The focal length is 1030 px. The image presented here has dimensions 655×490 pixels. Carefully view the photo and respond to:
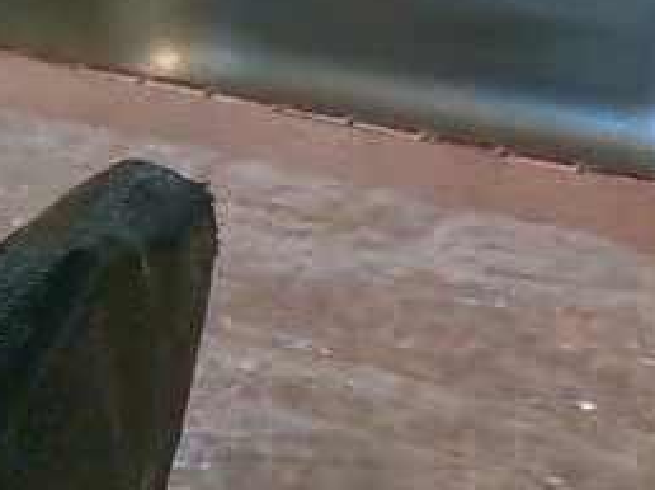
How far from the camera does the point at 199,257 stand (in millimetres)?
98

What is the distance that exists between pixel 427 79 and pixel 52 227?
53.7cm

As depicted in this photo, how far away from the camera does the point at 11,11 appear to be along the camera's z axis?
1.751 feet

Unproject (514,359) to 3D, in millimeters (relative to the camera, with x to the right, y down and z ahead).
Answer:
(33, 20, 179)

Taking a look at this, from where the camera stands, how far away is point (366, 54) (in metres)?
0.61

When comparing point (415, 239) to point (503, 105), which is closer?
point (415, 239)

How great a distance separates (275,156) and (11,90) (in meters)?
0.07

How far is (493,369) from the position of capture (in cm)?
17.6

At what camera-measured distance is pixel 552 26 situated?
559 millimetres

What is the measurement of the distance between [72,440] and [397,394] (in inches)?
4.05

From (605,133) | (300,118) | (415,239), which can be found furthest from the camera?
(605,133)

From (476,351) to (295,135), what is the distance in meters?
0.09

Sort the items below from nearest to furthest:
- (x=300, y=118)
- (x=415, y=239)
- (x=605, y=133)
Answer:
1. (x=415, y=239)
2. (x=300, y=118)
3. (x=605, y=133)

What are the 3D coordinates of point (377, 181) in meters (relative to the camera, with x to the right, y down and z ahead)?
(0.011, -0.015, 0.231)

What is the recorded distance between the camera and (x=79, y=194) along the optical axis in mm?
92

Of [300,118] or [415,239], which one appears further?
[300,118]

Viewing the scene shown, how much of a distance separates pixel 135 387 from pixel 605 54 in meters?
0.51

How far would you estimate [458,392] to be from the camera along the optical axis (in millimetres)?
171

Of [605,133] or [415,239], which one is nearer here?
[415,239]

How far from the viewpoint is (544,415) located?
16.7 centimetres

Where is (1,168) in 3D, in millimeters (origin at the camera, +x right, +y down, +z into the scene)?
(-70, -17, 233)

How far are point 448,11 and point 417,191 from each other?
0.38 meters

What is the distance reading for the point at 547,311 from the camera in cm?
19.1
